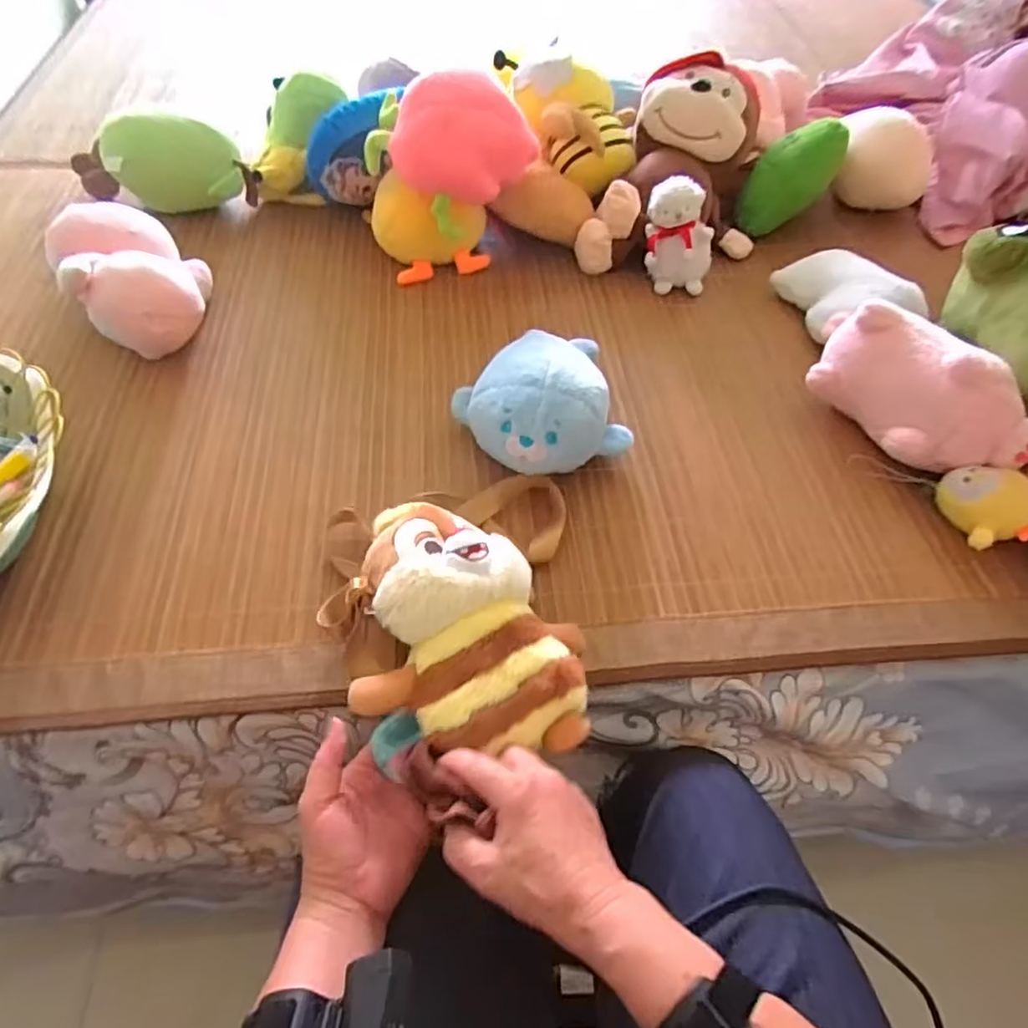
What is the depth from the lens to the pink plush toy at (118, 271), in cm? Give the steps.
Opposite edges: (58, 214), (193, 337)
Physical size across the view ≈ 21.2 cm
Apparent size = √((193 − 58)² + (337 − 214)²) = 183 px
Focal length ≈ 650 px
Depth = focal length × physical size / apparent size = 650 × 21.2 / 183 = 75.3 cm
